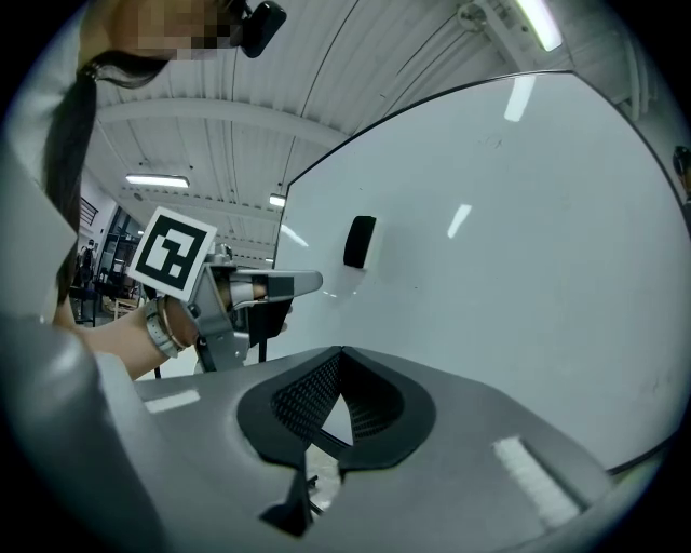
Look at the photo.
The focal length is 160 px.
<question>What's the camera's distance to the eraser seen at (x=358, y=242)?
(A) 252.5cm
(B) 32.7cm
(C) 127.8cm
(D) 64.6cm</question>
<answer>(B) 32.7cm</answer>
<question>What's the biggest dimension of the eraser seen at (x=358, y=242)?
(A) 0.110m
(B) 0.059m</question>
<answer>(A) 0.110m</answer>
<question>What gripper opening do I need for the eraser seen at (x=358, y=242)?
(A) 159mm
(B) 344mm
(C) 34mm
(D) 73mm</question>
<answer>(D) 73mm</answer>
